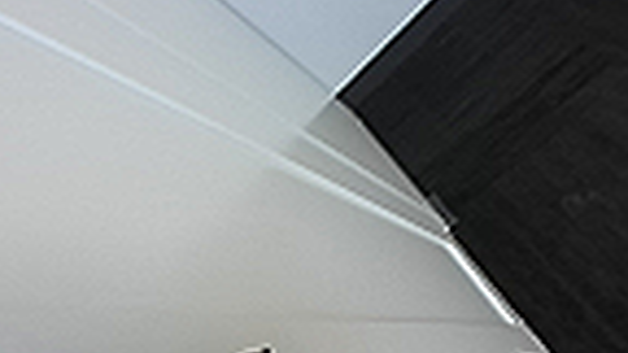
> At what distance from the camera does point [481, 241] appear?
Point [481, 241] appears at a camera distance of 93 cm.
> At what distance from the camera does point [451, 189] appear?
Point [451, 189] appears at a camera distance of 102 cm.
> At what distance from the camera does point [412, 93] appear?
Point [412, 93] appears at a camera distance of 119 cm.
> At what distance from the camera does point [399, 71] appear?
Point [399, 71] appears at a camera distance of 125 cm.
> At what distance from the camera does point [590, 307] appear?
Point [590, 307] appears at a camera distance of 77 cm.
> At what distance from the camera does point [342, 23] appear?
Point [342, 23] appears at a camera distance of 112 cm.
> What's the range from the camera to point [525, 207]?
Relative to the camera, point [525, 207] sits at a depth of 89 cm.
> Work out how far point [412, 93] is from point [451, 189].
Point [412, 93] and point [451, 189] sit about 34 cm from each other.
